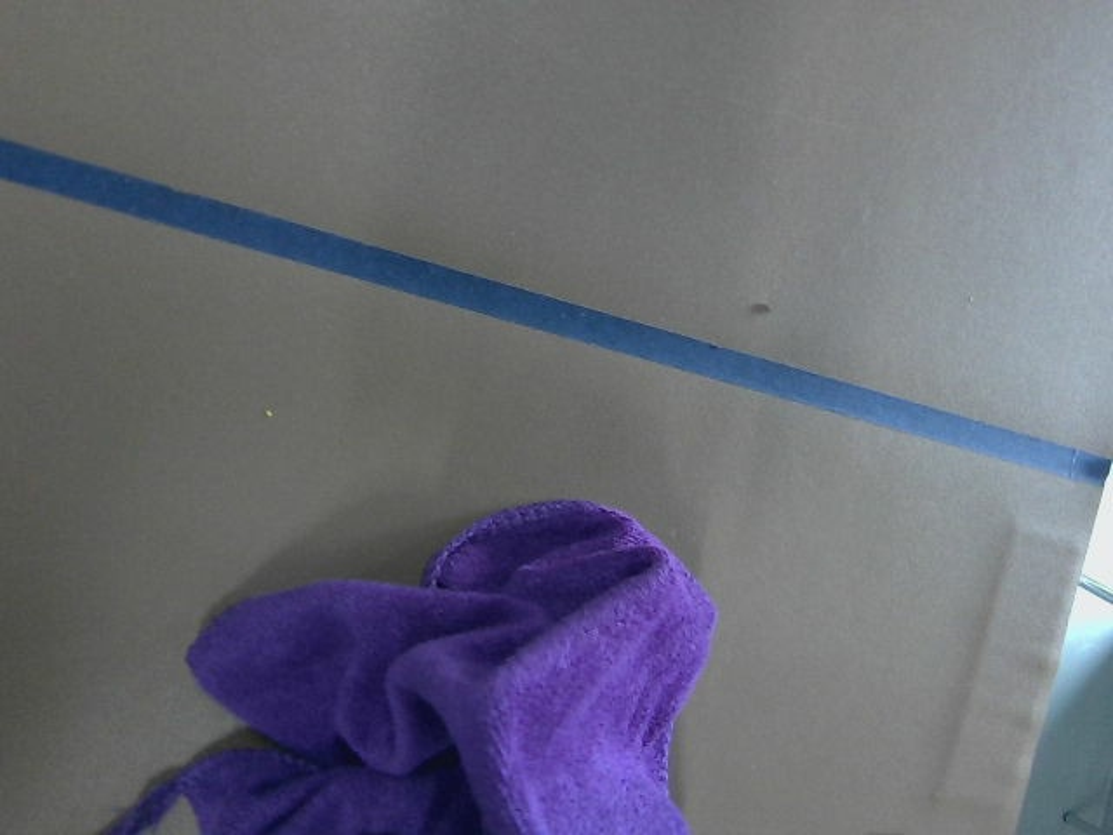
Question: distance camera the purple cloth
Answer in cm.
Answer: Roughly 16.3 centimetres.

